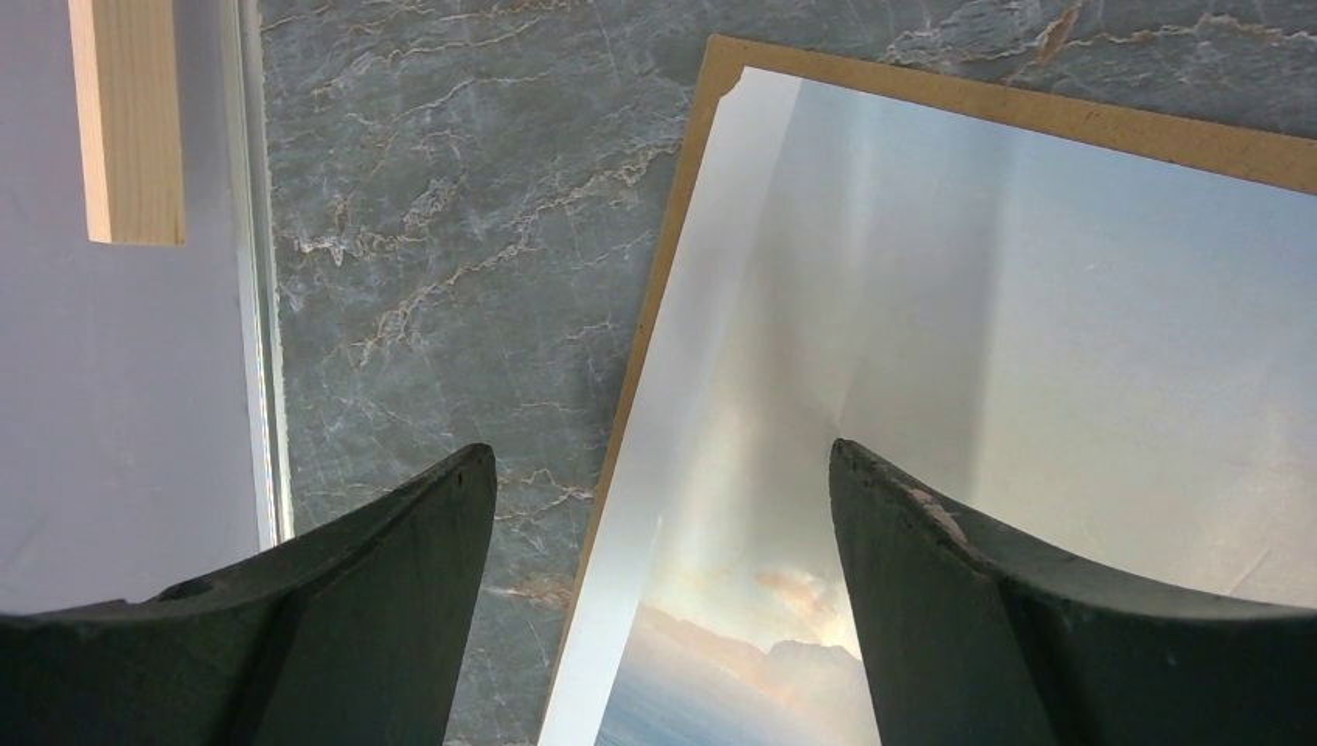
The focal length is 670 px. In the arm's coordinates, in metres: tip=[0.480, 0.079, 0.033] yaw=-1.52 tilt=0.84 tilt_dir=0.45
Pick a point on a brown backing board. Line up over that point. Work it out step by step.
Brown backing board: pixel (1246, 154)
Spot straight below the gripper: (693, 439)
Offset right in the image ≈ 0.106 m
Offset up in the image ≈ 0.062 m
Image right, in the arm's axes = (cos(yaw), sin(yaw)) = (cos(-1.52), sin(-1.52)) = (0.051, -0.999)
Image up, in the arm's axes = (-sin(yaw), cos(yaw)) = (0.999, 0.051)
Move = offset right · image right + offset up · image up = 0.106 · (0.051, -0.999) + 0.062 · (0.999, 0.051) = (0.067, -0.103) m
New position = tip + move = (0.480, 0.079) + (0.067, -0.103) = (0.547, -0.024) m
Length of the move = √(0.067² + (-0.103)²) = 0.123 m
Already lined up (within 0.02 m)? 0.123 ≥ 0.02, so no
